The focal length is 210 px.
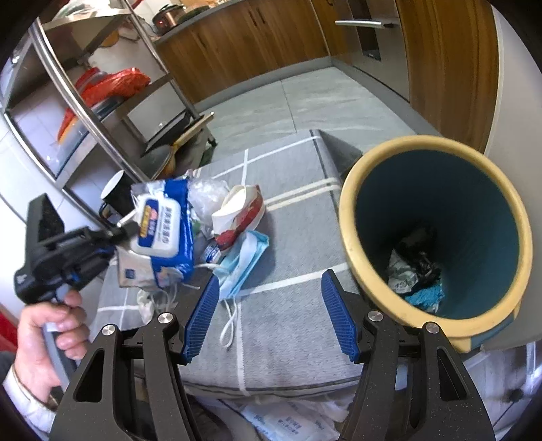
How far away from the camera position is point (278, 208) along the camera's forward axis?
30.2 centimetres

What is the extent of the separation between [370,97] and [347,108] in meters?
0.17

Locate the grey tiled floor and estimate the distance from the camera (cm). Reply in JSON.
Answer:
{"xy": [298, 102], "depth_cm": 102.6}

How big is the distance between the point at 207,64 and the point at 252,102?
0.58 m

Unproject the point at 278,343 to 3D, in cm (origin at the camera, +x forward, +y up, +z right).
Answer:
(19.3, -12.5, 0.8)

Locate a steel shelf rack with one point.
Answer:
(102,112)

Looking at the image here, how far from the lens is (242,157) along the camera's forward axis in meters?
0.42

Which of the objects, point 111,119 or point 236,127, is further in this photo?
point 236,127

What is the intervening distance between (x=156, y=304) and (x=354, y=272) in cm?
28.6

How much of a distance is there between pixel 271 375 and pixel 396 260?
0.32m

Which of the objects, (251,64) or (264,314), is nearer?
(264,314)

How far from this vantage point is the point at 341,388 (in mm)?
152

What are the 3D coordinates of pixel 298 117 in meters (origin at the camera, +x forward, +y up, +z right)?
(0.917, 0.519, 0.132)

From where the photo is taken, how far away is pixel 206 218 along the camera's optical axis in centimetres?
26.5

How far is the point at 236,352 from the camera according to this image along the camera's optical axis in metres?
0.20

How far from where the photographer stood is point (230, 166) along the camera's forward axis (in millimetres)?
416

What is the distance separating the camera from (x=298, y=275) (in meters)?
0.23

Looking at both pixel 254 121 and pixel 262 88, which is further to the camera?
pixel 262 88

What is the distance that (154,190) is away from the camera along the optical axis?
25.9 centimetres
